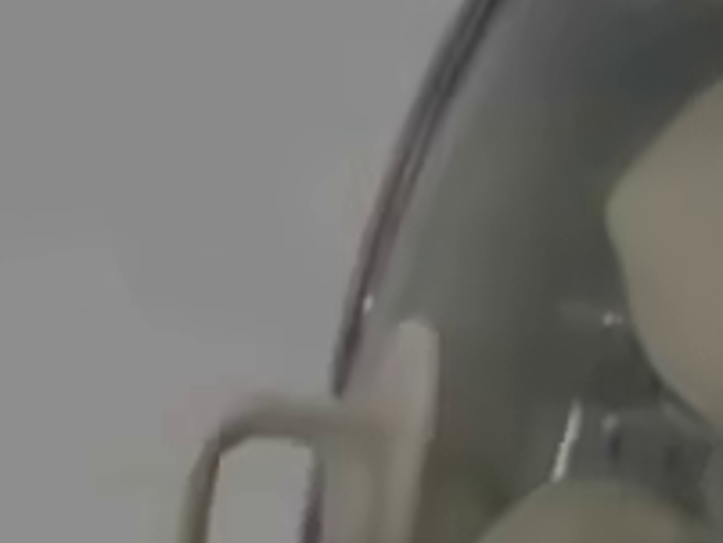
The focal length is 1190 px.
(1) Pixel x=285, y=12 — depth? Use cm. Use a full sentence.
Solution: In this image, the depth of pixel x=285, y=12 is roughly 53.9 cm.
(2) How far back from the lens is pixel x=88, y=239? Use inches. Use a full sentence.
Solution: From the lens, pixel x=88, y=239 is about 19.7 in away.
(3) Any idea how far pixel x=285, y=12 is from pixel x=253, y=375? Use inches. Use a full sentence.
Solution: The straight-line distance between pixel x=285, y=12 and pixel x=253, y=375 is 6.3 in.
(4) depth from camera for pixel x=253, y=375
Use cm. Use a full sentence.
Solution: From the viewpoint of this photo, pixel x=253, y=375 is 52.1 cm away.
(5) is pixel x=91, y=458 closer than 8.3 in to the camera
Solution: No.
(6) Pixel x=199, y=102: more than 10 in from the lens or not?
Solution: Yes.
